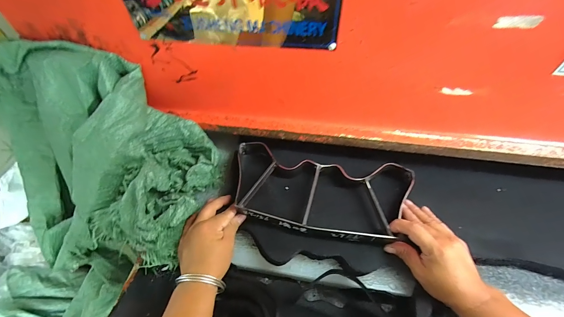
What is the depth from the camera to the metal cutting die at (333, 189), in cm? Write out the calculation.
Edge pixels: (237, 163), (411, 190)
True size across the line of sight ≈ 28.7 cm
Apparent size = √((411 − 237)² + (190 − 163)²) = 176 px
Focal length ≈ 260 px
Depth = focal length × true size / apparent size = 260 × 28.7 / 176 = 42.4 cm
